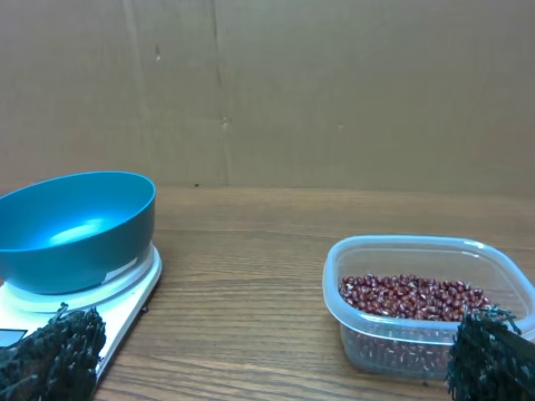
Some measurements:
Pushing the container near (395, 346) leftward: does that bring it nearer the image centre?
A. yes
B. no
Answer: A
Which way should the wrist camera pan, left or right, to bring the white scale near (16, 311) to the middle of the image?
A. left
B. right
Answer: A
If the container near (395, 346) were shoved to the right across the picture, would it head toward the edge or the middle?
A. the middle
B. the edge
Answer: B
